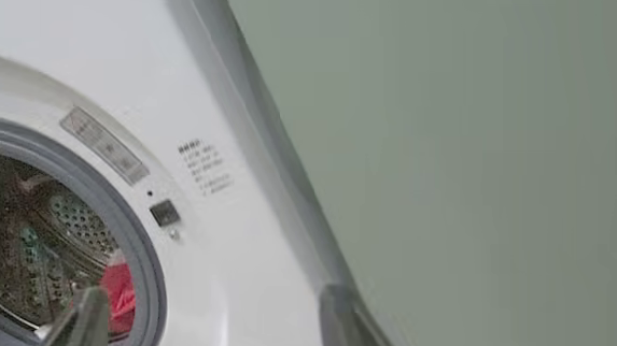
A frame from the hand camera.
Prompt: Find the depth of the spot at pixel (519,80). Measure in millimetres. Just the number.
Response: 426

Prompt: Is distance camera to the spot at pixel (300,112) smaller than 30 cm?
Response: no

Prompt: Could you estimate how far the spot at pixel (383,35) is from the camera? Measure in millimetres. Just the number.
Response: 418

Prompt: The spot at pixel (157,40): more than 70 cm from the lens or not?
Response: no

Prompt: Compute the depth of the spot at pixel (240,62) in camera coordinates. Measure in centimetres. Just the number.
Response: 43.2

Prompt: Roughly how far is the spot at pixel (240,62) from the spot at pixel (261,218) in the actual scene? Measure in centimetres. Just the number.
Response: 13.1

